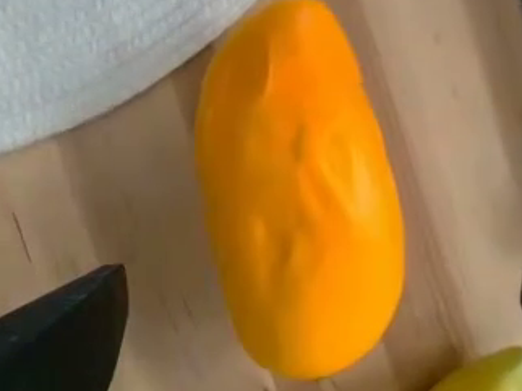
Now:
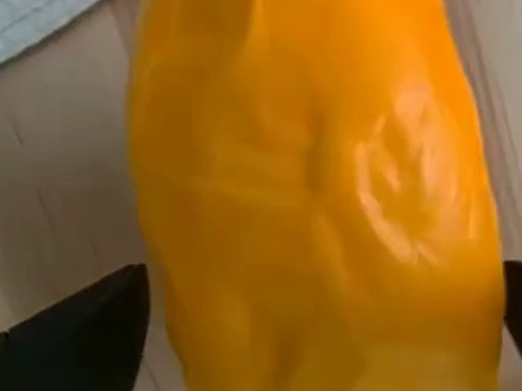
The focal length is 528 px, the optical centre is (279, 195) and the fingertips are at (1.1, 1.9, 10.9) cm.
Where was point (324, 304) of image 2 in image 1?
[303, 221]
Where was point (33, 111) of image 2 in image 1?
[123, 142]
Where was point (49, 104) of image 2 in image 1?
[133, 137]
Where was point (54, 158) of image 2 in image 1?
[134, 170]
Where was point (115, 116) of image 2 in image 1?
[178, 140]
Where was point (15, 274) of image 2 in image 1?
[105, 245]
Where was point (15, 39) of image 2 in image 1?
[116, 98]
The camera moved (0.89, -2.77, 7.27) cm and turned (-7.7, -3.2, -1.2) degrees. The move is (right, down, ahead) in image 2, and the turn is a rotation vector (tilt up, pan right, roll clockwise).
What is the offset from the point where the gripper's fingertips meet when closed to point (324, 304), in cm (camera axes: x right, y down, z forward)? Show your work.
Same point in image 1: (303, 221)
Lens distortion: small
With the camera's turn undone = (303, 221) rotated by (7.7, 3.2, 1.2) degrees = (333, 151)
Parallax in y = 151 - 304 = -153 px
Pixels from centre = 151 - 195 = -44 px
Depth = (focal length * move down - pixels from centre * move ahead) / parallax = (528 * (-2.77) - (-44) * 7.27) / (-153) = (-1462.56 - (-319.88)) / (-153) = -1142.68 / (-153) = 7.5 cm
Right of the camera = (x - centre x) * depth / focal length = (324 - 279) * 7.5 / 528 = 0.6 cm
Down from the camera = (y - centre y) * depth / focal length = (304 - 195) * 7.5 / 528 = 1.5 cm
Offset = (right, down, depth) - fingertips = (0.6, 1.5, 7.5) - (1.1, 1.9, 10.9) = (-0.5, -0.4, -3.4) cm
Is that point where the fingertips would close? maybe
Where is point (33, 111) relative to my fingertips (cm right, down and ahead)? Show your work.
Same point in image 1: (123, 142)
Lens distortion: small
With the camera's turn undone = (123, 142) rotated by (7.7, 3.2, 1.2) degrees = (153, 67)
Parallax in x = 153 - 33 = 120 px
Pixels from centre = 153 - 279 = -126 px
Depth = (focal length * move right - pixels from centre * move ahead) / parallax = (528 * 0.89 - (-126) * 7.27) / 120 = (469.92 - (-916.02)) / 120 = 1385.94 / 120 = 11.5 cm
Right of the camera = (x - centre x) * depth / focal length = (33 - 279) * 11.5 / 528 = -5.4 cm
Down from the camera = (y - centre y) * depth / focal length = (111 - 195) * 11.5 / 528 = -1.8 cm
Offset = (right, down, depth) - fingertips = (-5.4, -1.8, 11.5) - (1.1, 1.9, 10.9) = (-6.5, -3.7, 0.6) cm
Is that point where the fingertips would close? no
